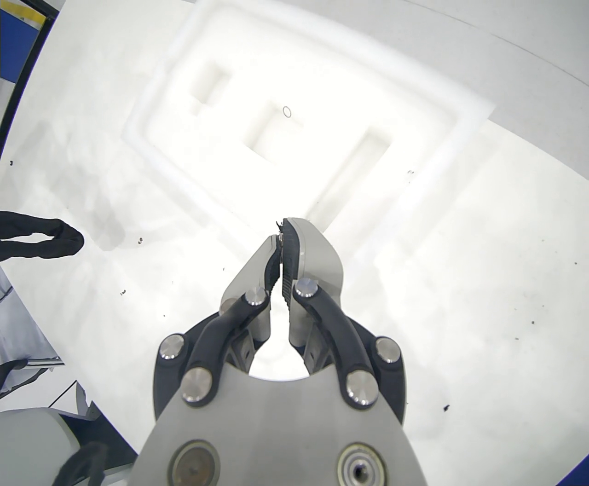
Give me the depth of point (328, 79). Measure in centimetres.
18.6 centimetres or so.

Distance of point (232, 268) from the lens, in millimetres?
Approximately 256 millimetres.

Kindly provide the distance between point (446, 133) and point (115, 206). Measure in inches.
I'd say 15.6 inches.

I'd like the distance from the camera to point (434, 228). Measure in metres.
Estimated at 0.195 metres.

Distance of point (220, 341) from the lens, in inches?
I'd say 2.7 inches.

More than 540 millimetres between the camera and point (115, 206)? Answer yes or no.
No

